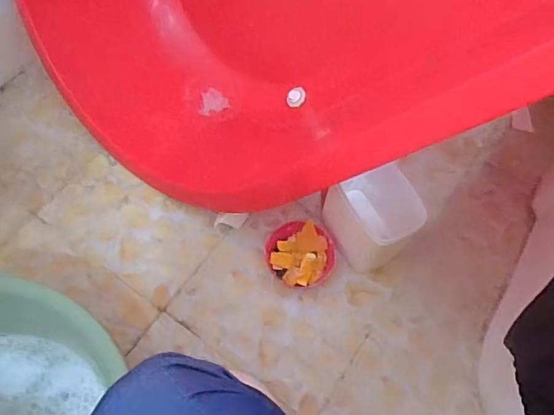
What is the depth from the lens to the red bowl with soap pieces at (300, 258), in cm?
82.7
